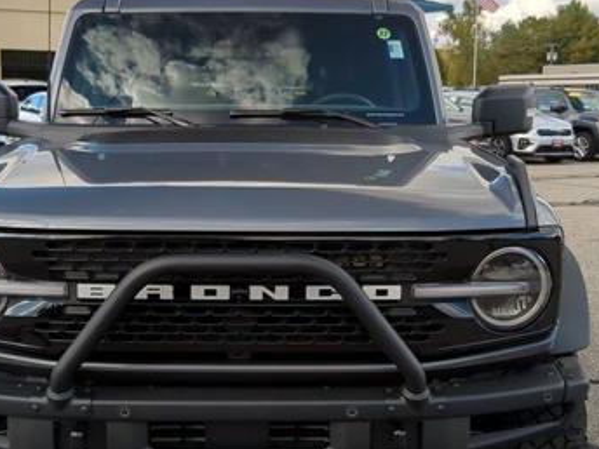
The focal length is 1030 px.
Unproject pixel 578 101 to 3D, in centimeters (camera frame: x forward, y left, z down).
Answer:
(2490, -662, -290)

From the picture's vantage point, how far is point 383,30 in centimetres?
450

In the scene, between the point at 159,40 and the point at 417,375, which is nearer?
the point at 417,375

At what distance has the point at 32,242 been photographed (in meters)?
2.75

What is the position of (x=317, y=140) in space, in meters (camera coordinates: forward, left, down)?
(3.60, -0.06, -0.29)

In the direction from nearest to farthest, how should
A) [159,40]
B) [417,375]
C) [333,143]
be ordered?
[417,375]
[333,143]
[159,40]

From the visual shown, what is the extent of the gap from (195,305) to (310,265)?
1.10 ft

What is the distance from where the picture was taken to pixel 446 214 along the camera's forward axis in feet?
9.34

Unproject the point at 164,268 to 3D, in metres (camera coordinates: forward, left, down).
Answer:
(2.63, 0.35, 0.11)

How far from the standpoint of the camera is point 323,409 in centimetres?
269

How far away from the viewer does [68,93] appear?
14.0 feet

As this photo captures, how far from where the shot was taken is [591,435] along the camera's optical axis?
478 centimetres

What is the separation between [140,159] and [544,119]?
826 inches

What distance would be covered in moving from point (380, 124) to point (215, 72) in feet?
2.36

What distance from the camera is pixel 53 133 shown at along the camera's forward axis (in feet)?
13.0

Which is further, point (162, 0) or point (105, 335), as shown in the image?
point (162, 0)

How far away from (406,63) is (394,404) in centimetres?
207

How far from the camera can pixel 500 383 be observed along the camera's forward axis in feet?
9.35

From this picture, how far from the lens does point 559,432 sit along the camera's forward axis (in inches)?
117

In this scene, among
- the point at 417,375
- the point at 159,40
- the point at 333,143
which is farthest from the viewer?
the point at 159,40

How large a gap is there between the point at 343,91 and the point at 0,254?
1.90 metres

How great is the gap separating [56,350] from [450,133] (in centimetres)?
198
